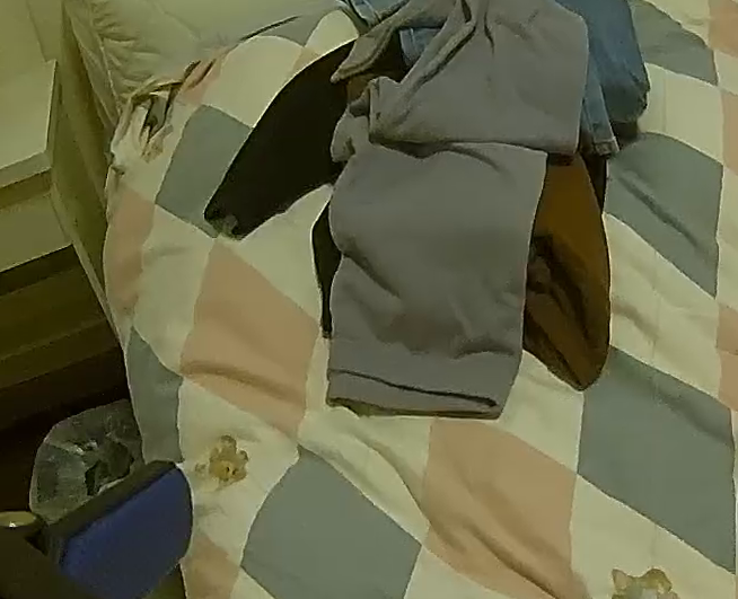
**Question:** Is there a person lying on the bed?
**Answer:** No, nobody is lying on the bed.

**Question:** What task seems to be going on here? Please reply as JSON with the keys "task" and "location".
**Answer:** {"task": "probably sorting or folding clothes", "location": "on a bed"}

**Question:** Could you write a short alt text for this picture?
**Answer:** A loose pile of clothes lies on a bed with a pink, grey-green and cream checked cover.

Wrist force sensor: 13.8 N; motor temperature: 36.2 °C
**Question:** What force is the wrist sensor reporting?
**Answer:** The wrist force sensor reports 13.8 N.

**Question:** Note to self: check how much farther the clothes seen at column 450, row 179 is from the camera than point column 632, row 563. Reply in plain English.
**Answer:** It's 17.4 cm deeper.

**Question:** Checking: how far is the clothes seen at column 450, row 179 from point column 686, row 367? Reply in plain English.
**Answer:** Roughly 24.7 cm.

